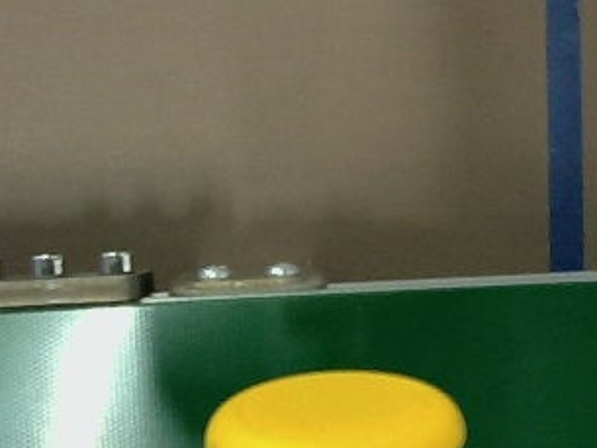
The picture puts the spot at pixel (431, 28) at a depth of 0.26 meters.
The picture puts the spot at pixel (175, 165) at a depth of 0.26 meters.
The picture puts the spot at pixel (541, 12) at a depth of 0.26 meters.
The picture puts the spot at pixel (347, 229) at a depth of 0.26 meters.
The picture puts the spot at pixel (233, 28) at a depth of 0.26 meters.
